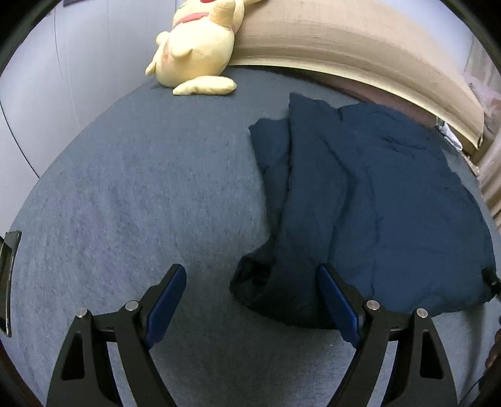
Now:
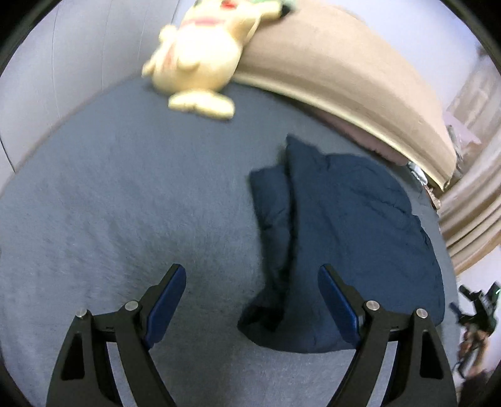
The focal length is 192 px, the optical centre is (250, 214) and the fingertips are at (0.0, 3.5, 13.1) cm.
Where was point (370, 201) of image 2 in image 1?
[393, 144]
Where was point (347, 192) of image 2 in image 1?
[363, 136]
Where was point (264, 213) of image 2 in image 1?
[261, 158]
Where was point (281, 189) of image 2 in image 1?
[280, 135]
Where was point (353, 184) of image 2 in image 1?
[370, 130]
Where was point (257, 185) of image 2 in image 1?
[255, 136]
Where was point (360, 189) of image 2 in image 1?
[380, 134]
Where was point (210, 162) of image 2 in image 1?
[209, 127]
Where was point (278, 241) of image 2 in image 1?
[276, 181]
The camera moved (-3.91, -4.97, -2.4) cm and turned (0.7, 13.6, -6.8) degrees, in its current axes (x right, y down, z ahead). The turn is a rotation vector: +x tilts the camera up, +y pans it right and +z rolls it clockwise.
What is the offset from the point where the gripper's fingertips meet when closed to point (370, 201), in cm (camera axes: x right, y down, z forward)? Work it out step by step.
Same point in image 1: (393, 144)
Lens distortion: too large to triangulate
Depth by eye ≈ 25.7 cm
Right of the camera ≈ 18.8 cm
Down from the camera ≈ -2.1 cm
Offset = (right, down, depth) - fingertips = (18.8, -2.1, 25.7) - (0.0, 3.5, 13.1) = (18.8, -5.6, 12.6) cm
Between the fingers? no
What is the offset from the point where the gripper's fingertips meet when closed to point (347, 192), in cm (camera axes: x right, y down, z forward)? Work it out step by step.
Same point in image 1: (363, 136)
Lens distortion: too large to triangulate
Depth by eye ≈ 25.0 cm
Right of the camera ≈ 14.0 cm
Down from the camera ≈ -3.2 cm
Offset = (right, down, depth) - fingertips = (14.0, -3.2, 25.0) - (0.0, 3.5, 13.1) = (14.0, -6.7, 11.9) cm
Between the fingers? no
